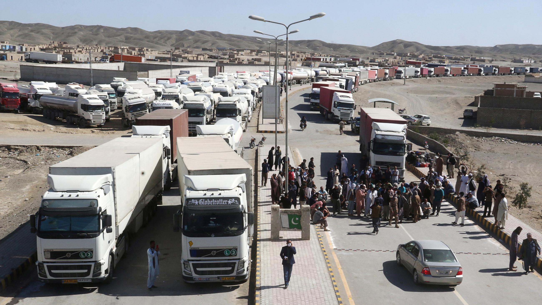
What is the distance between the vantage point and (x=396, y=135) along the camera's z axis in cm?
2391

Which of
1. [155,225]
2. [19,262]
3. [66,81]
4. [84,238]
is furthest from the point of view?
[66,81]

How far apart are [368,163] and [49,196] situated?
1730 cm

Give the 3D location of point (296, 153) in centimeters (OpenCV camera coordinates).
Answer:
(167, 5, 3125)

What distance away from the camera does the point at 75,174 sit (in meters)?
12.9

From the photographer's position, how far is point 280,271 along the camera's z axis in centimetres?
1333

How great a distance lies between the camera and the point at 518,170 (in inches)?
1335

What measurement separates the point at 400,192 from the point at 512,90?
54.5 metres

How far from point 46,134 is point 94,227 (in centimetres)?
2553

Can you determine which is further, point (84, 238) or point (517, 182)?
point (517, 182)

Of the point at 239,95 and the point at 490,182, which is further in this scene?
the point at 239,95

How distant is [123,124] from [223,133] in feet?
62.5

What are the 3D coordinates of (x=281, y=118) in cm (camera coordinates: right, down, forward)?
(95, -318, 4575)

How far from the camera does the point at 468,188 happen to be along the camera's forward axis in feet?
66.4

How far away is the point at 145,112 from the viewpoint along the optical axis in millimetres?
39406

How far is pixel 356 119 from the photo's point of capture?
41.7 metres

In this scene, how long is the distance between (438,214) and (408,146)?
625cm

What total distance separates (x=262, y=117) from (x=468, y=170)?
14152 millimetres

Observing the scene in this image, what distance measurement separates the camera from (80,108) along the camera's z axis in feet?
129

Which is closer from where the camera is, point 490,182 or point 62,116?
point 490,182

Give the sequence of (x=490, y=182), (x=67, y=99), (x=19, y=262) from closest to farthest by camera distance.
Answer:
(x=19, y=262) < (x=490, y=182) < (x=67, y=99)

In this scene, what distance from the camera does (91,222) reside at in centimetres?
1173

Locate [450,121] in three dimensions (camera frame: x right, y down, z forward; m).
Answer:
(21.45, -3.68, 57.94)
